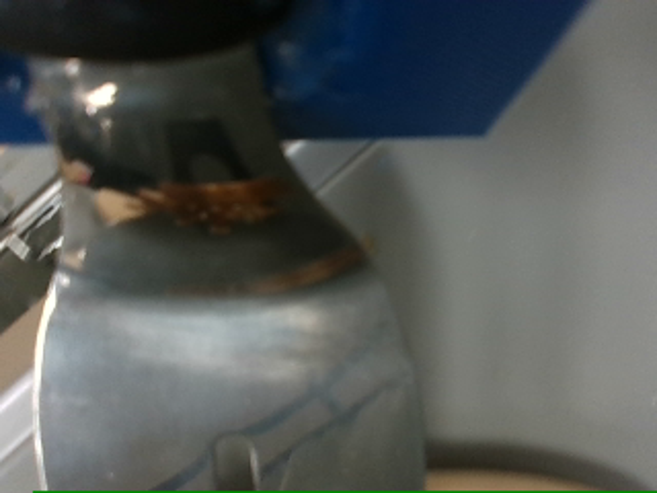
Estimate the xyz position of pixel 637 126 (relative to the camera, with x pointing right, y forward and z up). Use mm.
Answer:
(57, 121, 23)

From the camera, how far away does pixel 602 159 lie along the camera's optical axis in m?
0.122

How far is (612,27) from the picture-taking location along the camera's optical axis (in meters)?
0.116

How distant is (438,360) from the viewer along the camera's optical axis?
0.421 feet

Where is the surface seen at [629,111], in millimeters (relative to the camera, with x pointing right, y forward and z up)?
(55, 120, 25)

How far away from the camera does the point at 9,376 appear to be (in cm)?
11.7

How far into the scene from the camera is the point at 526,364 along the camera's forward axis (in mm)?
131

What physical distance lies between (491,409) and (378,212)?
5.0cm

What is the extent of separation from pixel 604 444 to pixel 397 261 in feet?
0.212

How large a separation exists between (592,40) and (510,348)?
6.1 centimetres

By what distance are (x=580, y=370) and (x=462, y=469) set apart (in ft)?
0.107

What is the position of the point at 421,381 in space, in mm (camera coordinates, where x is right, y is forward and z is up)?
(17, 129, -28)

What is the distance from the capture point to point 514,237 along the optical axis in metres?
0.124

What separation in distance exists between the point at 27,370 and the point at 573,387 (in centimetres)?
10.9

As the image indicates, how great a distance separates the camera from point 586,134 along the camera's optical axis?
0.395ft

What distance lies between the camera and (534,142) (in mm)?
119

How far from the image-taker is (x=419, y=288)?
0.124m

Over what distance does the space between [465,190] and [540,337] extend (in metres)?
0.036
